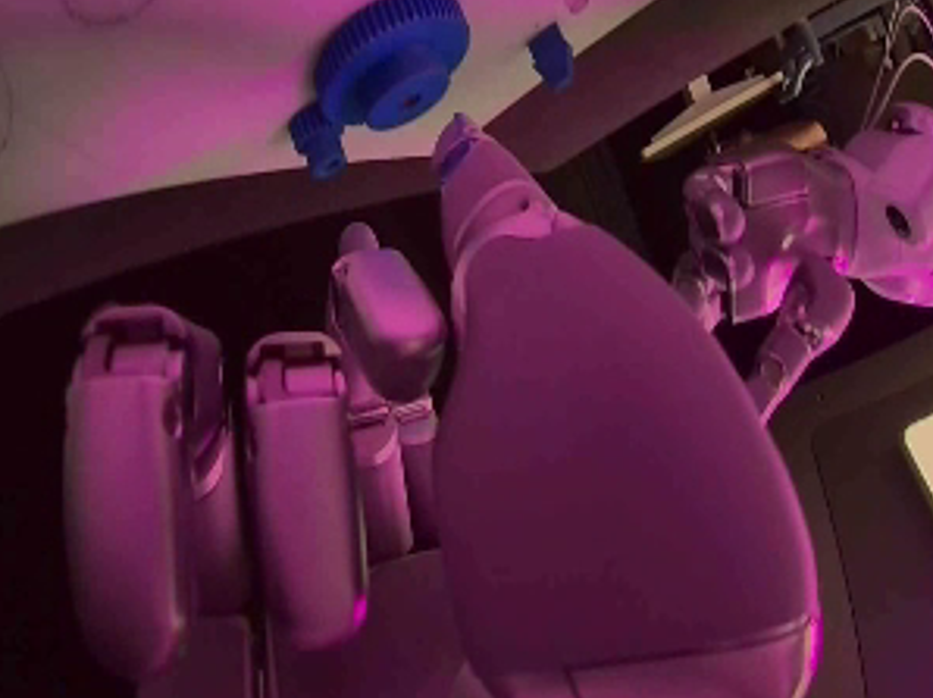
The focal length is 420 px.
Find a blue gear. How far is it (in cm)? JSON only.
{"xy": [396, 57], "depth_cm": 13.2}
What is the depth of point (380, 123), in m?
0.153
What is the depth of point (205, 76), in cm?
10.4
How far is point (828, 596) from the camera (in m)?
1.196
